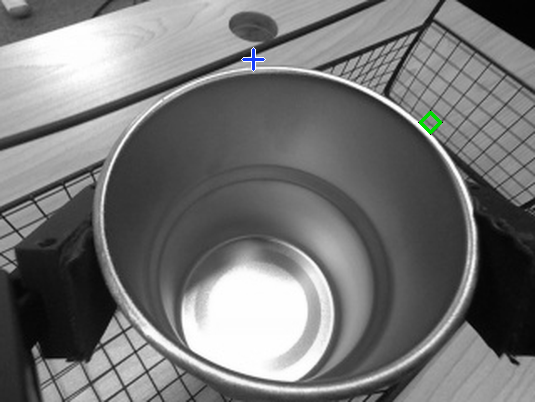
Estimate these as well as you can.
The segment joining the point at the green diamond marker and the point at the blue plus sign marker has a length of 16.9 cm.
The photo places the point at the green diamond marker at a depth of 32.1 cm.
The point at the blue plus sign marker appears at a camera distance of 33.7 cm.
